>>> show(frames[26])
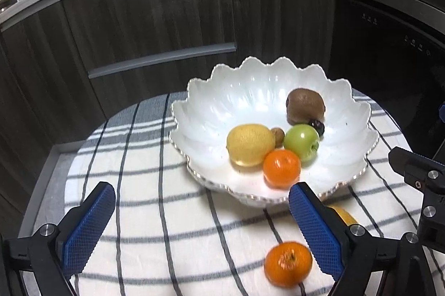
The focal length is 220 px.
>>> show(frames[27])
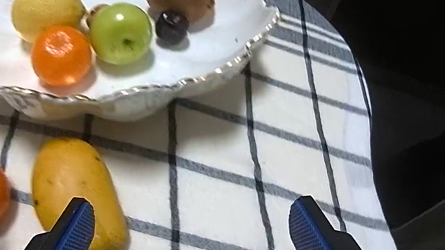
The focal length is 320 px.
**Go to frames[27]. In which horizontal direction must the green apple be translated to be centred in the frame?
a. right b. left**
a

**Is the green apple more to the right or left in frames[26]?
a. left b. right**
b

